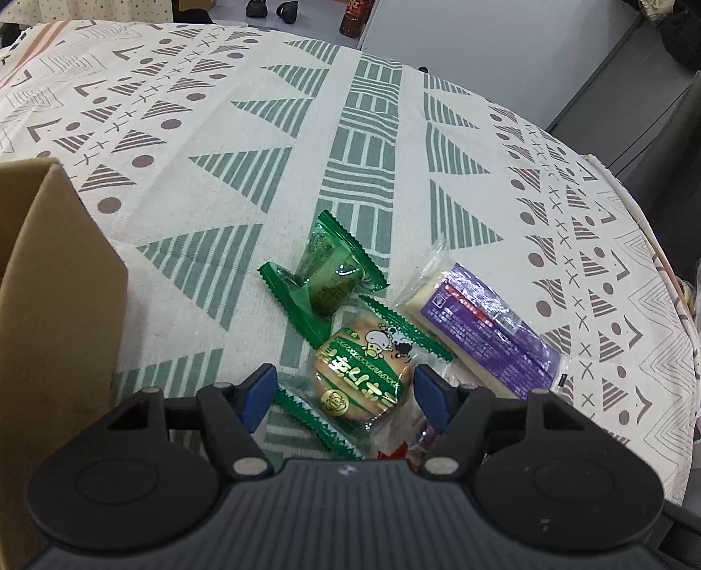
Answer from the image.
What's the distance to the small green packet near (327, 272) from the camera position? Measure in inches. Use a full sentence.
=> The distance between the lens and the small green packet near (327, 272) is 6.4 inches.
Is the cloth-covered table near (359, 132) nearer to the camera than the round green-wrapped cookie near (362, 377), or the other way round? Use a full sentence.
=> In the depth comparison of the round green-wrapped cookie near (362, 377) and the cloth-covered table near (359, 132), the closer one is the round green-wrapped cookie.
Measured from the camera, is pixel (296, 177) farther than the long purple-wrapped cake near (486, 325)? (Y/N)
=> Y
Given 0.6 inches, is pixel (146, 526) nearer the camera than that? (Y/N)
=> N
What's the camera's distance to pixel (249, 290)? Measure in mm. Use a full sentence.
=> From the viewpoint of this photo, pixel (249, 290) is 173 millimetres away.
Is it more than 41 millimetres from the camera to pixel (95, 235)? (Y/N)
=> Y
